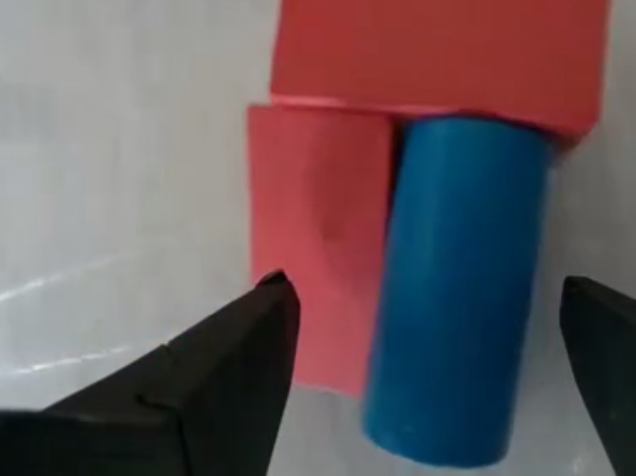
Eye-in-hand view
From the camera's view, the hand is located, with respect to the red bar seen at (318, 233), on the right.
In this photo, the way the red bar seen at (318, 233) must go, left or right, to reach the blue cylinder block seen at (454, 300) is right.
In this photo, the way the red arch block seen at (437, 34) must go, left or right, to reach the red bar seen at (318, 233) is left.
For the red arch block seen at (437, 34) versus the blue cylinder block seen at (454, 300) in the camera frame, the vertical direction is up.
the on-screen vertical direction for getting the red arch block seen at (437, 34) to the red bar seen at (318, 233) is down
